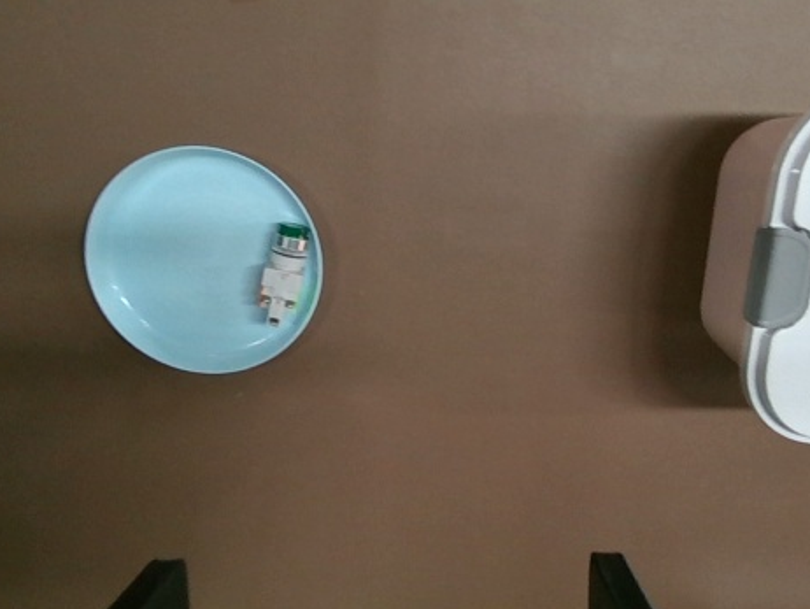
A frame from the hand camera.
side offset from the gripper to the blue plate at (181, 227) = Left by 194 millimetres.
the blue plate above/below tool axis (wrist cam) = Up by 99 millimetres.
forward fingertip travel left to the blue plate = 387 millimetres.
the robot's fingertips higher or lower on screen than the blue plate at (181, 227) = Lower.
